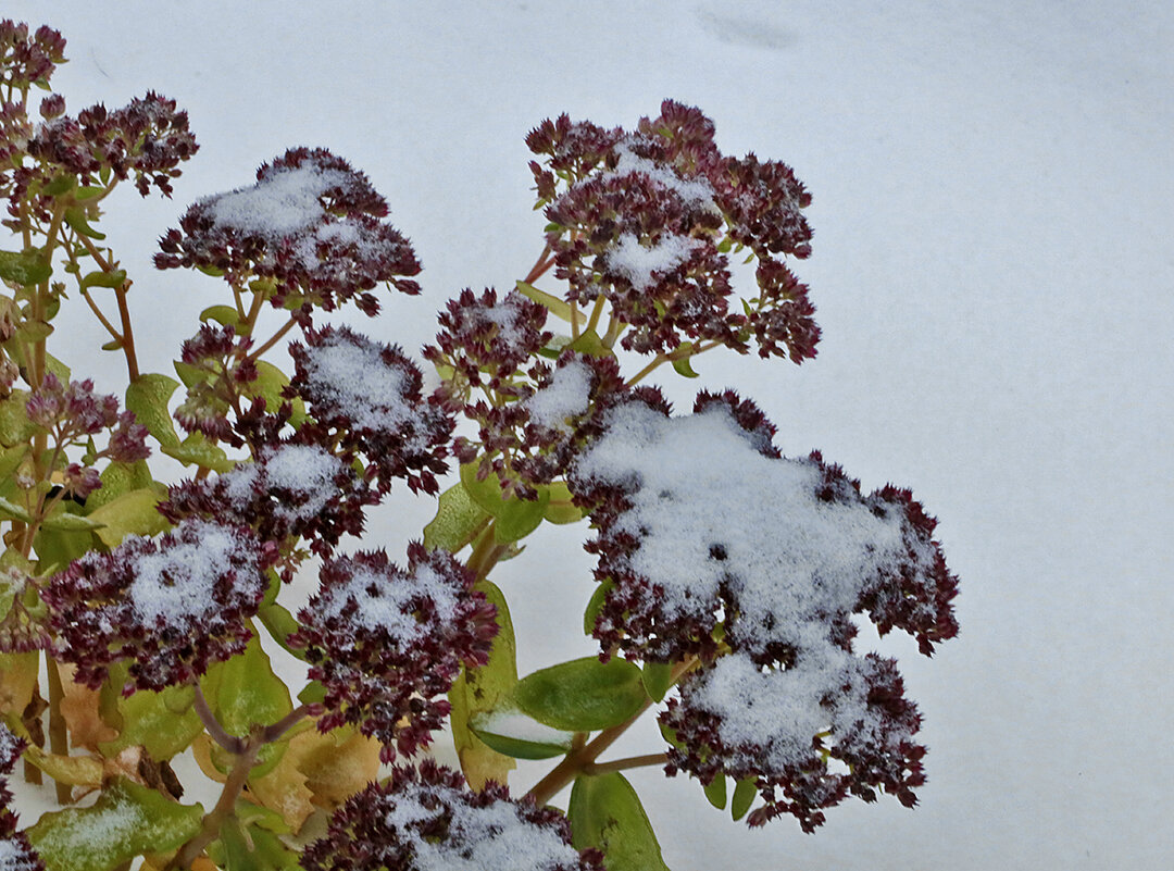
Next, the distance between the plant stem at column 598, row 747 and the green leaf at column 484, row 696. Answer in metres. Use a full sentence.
From the plant stem at column 598, row 747 to the green leaf at column 484, row 696 it is 0.027 metres.

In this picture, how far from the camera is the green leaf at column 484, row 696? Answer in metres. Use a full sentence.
Looking through the camera, the green leaf at column 484, row 696 is about 0.390 metres away.

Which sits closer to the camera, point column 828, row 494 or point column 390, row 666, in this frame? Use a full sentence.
Of the two, point column 828, row 494 and point column 390, row 666, the one nearest the camera is point column 390, row 666.

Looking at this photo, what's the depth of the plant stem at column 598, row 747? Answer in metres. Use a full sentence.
The depth of the plant stem at column 598, row 747 is 0.382 metres.

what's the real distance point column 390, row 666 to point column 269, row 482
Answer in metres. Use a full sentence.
The 3D distance between point column 390, row 666 and point column 269, row 482 comes to 0.044 metres.

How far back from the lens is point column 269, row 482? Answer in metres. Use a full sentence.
The camera sees point column 269, row 482 at a depth of 0.333 metres.

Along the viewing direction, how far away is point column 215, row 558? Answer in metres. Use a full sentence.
The image puts point column 215, row 558 at a depth of 0.317 metres.

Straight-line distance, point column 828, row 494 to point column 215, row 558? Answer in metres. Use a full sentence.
distance from point column 828, row 494 to point column 215, row 558 is roughly 0.118 metres

